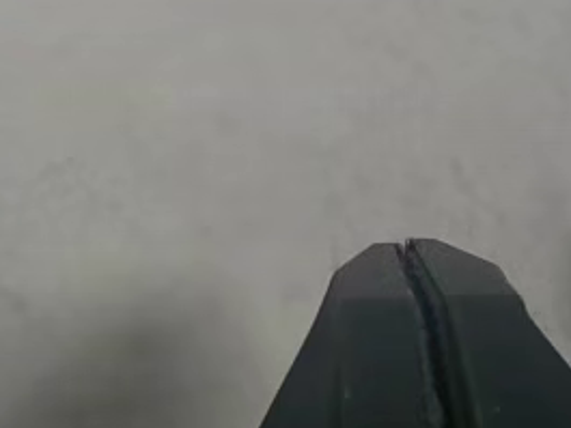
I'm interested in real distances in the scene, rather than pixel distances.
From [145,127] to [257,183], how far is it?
0.023 meters

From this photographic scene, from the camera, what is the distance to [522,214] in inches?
7.17

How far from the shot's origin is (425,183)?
0.579 feet

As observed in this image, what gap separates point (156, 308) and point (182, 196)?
0.024 m

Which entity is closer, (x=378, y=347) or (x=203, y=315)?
(x=378, y=347)

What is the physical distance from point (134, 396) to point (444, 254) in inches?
2.32

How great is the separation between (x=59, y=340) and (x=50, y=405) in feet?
0.034

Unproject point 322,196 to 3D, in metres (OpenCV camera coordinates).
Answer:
(0.007, -0.003, 0.163)

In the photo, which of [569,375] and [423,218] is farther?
[423,218]

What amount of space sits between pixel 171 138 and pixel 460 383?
10.0cm

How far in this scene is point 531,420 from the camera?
6.5 cm

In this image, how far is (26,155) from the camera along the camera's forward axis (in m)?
0.143

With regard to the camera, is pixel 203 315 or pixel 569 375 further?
pixel 203 315

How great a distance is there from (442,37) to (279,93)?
57 millimetres

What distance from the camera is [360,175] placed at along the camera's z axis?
0.171m

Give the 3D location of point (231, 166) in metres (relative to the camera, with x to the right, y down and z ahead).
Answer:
(-0.010, -0.009, 0.159)

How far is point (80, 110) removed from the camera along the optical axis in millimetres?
153

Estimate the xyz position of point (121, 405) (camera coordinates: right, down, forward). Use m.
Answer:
(-0.023, 0.028, 0.123)

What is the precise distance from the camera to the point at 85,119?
0.152m

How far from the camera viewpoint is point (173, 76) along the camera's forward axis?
0.550 ft

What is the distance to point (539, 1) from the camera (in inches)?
9.49
